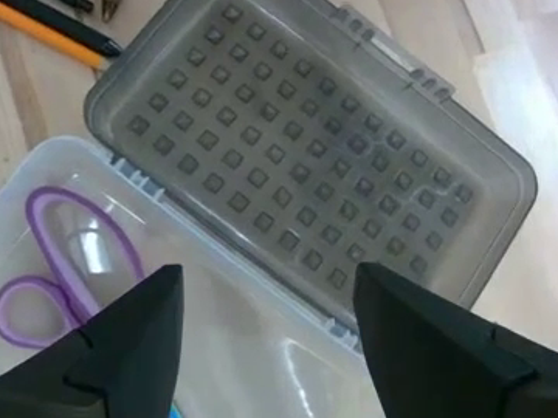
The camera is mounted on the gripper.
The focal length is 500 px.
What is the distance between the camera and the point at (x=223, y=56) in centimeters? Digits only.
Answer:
28.1
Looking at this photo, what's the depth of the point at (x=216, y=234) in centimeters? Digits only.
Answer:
27.0
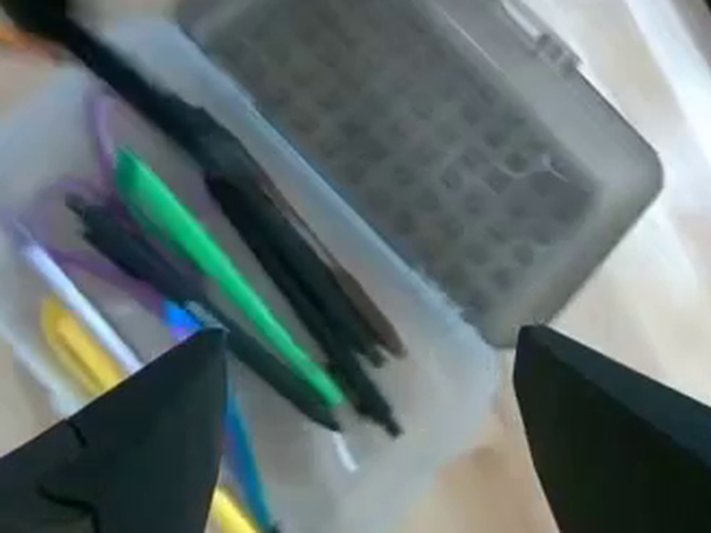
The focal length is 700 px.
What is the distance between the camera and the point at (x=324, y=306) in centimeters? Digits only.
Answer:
31.4
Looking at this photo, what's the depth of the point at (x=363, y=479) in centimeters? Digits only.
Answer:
30.6
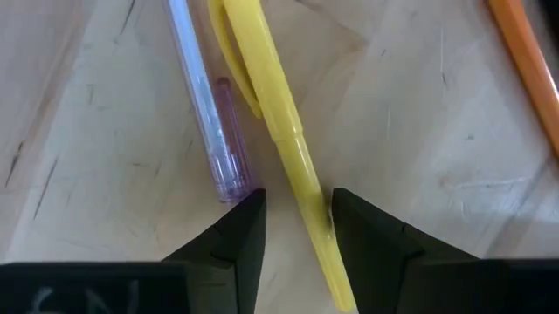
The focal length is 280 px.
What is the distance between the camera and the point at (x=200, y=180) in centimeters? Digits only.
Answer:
10.4
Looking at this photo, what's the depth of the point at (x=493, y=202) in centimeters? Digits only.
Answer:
11.4
